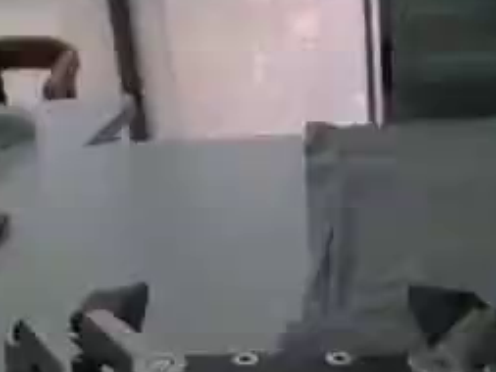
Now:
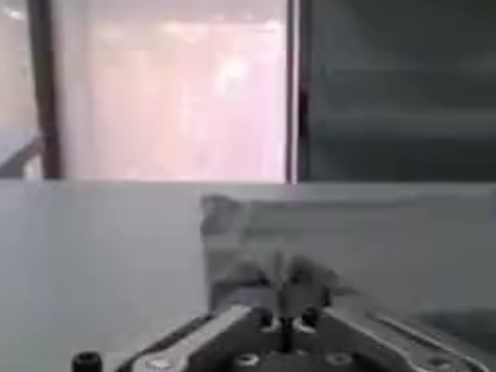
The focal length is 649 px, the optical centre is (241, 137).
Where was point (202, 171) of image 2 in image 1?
[282, 125]
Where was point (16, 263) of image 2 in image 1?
[130, 218]
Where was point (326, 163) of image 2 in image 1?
[411, 111]
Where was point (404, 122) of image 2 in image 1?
[493, 62]
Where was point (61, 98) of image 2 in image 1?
[142, 66]
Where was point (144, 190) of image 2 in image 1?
[240, 145]
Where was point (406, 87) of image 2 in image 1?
[492, 26]
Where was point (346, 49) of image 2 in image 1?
out of view
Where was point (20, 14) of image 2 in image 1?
out of view
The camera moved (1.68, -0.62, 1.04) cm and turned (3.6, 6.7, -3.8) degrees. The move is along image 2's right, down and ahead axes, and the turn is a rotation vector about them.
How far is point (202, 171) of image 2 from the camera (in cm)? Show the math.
In image 1: (282, 125)
Lens distortion: small
With the camera's turn undone = (282, 125) rotated by (-3.6, -6.7, 3.8) degrees = (205, 166)
Disparity in y = 166 − 171 = -5 px, too small to triangulate
Depth by eye ≈ 187.1 cm
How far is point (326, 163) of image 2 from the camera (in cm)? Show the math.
In image 1: (411, 111)
Lens distortion: small
With the camera's turn undone = (411, 111) rotated by (-3.6, -6.7, 3.8) degrees = (332, 161)
Disparity in x = 332 − 326 = 6 px, too small to triangulate
Depth by eye ≈ 159.0 cm
